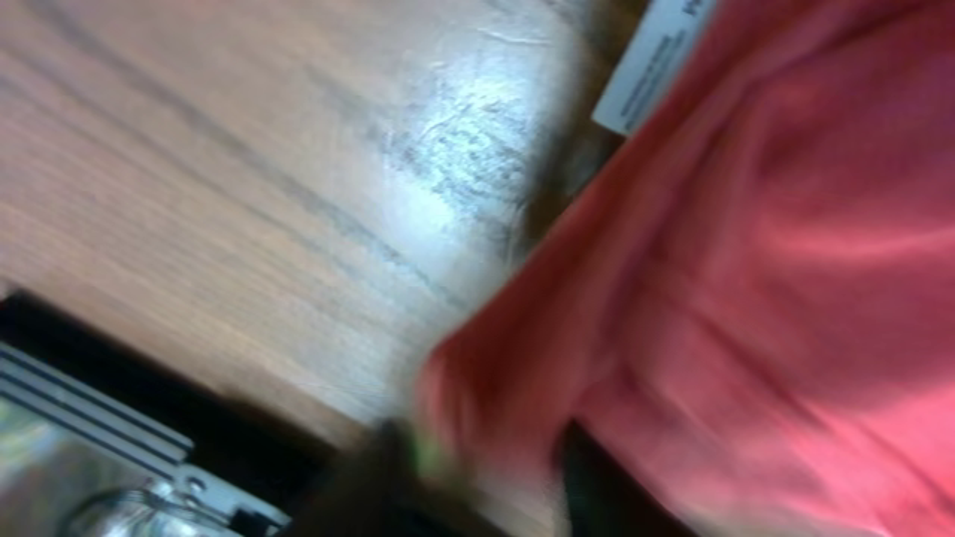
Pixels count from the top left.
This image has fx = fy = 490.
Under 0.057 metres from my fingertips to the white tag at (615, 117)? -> no
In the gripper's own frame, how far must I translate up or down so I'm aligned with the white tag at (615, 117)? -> up 0.056 metres
